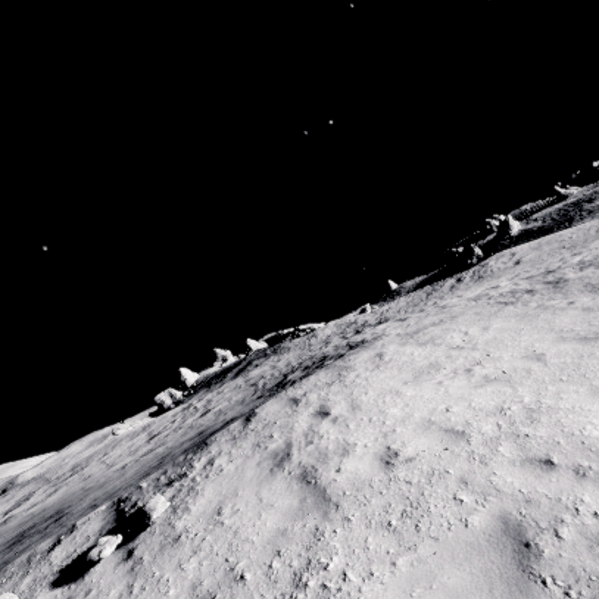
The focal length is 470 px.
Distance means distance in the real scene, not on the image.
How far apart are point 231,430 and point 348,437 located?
316 cm

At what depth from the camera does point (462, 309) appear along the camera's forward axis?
17140 millimetres

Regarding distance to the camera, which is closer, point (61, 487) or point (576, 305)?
point (576, 305)

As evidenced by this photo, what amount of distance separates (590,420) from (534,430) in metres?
0.68

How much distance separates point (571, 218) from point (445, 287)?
1140 inches

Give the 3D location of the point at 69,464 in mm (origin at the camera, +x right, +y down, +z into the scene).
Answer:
(-13426, 9766, 26450)

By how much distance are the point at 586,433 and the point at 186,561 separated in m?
5.41

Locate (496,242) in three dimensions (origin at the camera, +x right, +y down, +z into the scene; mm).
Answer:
(28977, -7783, 70966)

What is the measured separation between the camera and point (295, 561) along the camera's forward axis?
513 centimetres

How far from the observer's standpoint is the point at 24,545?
9.67 meters

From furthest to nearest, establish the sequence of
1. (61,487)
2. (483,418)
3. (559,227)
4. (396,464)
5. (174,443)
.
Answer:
1. (559,227)
2. (61,487)
3. (174,443)
4. (483,418)
5. (396,464)

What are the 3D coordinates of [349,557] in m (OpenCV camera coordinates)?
(0.56, 2.89, 4.90)

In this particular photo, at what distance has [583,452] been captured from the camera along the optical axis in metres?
5.30

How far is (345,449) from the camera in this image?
23.9ft

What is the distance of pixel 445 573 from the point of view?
4252 mm

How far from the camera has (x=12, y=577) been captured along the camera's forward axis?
23.2ft

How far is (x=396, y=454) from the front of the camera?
21.8ft

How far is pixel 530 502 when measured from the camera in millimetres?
4797

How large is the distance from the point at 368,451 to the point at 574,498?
2973 millimetres

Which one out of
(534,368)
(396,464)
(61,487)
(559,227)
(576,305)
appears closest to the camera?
(396,464)

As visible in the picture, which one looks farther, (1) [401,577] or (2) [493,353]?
(2) [493,353]

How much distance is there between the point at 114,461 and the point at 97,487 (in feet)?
26.1
